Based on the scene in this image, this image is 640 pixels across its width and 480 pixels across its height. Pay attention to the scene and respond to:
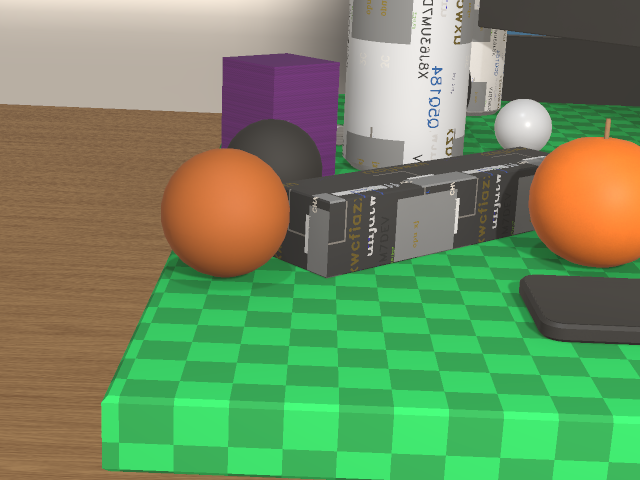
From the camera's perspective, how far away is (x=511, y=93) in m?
3.501

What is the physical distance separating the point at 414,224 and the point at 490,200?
0.191ft

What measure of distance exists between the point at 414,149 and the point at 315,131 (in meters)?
0.072

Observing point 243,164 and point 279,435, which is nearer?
point 279,435

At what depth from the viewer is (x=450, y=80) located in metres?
0.733

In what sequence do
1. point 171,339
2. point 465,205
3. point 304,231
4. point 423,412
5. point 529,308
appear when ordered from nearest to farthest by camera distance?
1. point 423,412
2. point 171,339
3. point 529,308
4. point 304,231
5. point 465,205

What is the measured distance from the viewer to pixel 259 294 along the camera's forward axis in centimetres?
50.4

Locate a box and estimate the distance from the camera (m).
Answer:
(407,210), 0.555 m

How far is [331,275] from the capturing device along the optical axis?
53.1 cm

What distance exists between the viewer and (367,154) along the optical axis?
74.8 cm

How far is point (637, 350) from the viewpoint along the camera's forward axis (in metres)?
0.456

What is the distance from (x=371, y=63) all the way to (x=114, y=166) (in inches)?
129.61

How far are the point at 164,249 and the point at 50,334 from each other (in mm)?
672

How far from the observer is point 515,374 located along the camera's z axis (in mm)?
426

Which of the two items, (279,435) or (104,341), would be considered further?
(104,341)

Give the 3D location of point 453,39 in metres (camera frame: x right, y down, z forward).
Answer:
(0.088, -0.132, 0.726)

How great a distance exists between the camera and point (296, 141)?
60.6cm

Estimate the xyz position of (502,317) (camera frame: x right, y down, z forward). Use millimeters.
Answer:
(81, 34, 488)
